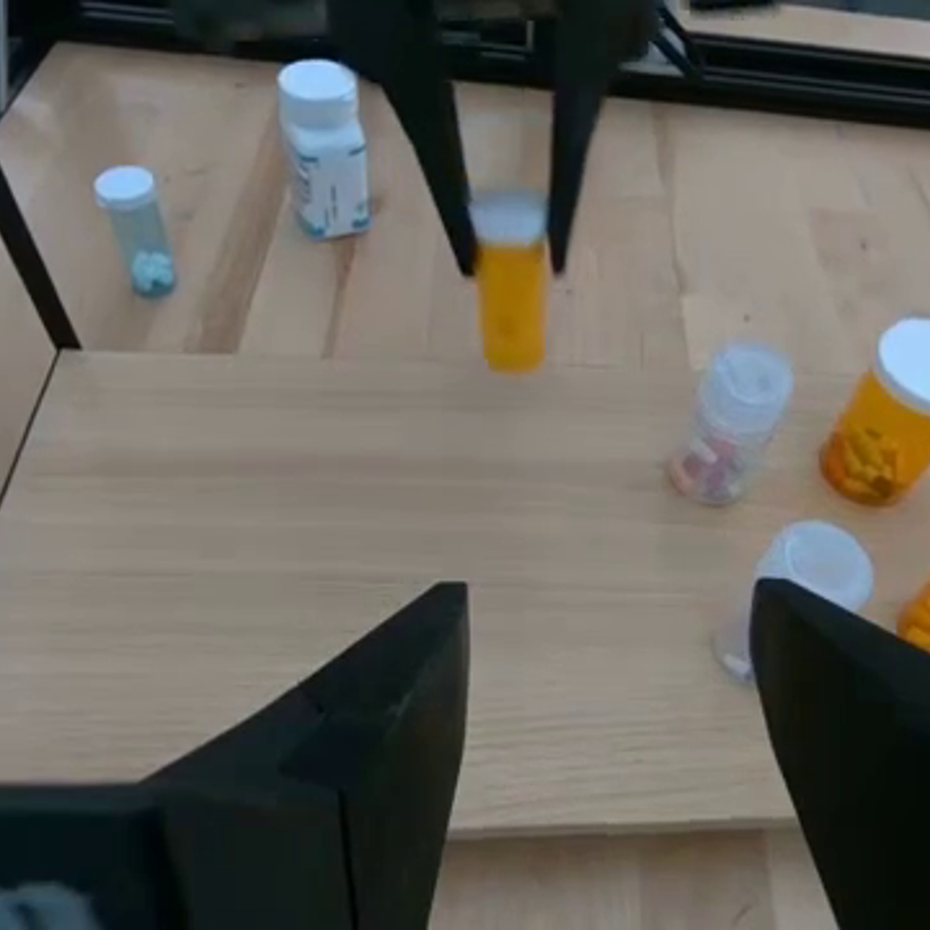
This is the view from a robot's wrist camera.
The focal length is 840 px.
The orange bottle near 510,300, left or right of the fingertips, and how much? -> Left 0.7 in.
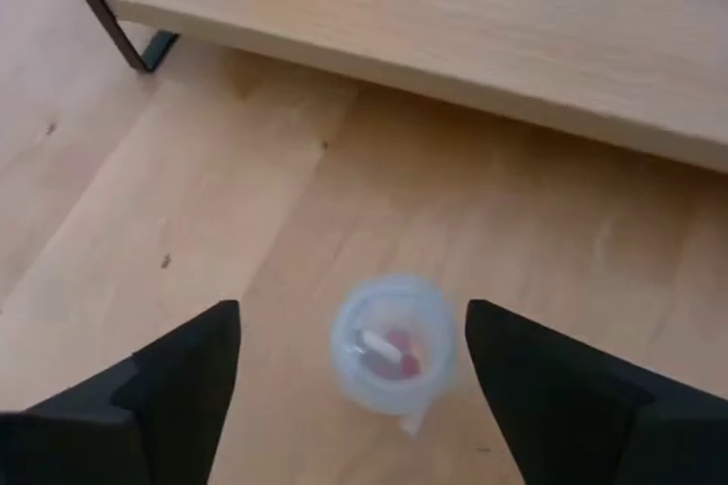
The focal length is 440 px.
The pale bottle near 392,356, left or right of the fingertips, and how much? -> Right 0.8 in.
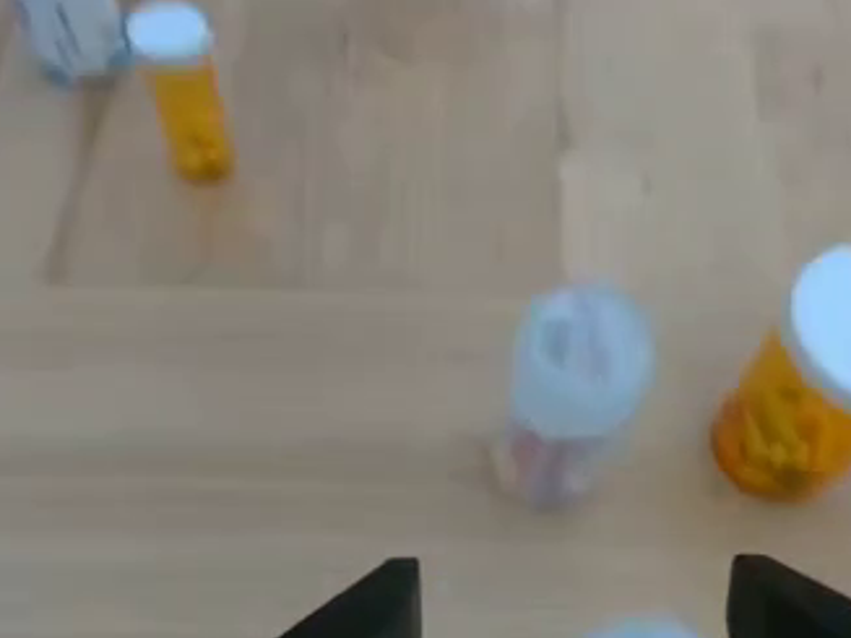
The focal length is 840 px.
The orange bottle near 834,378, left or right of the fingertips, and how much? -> Right 2.6 in.
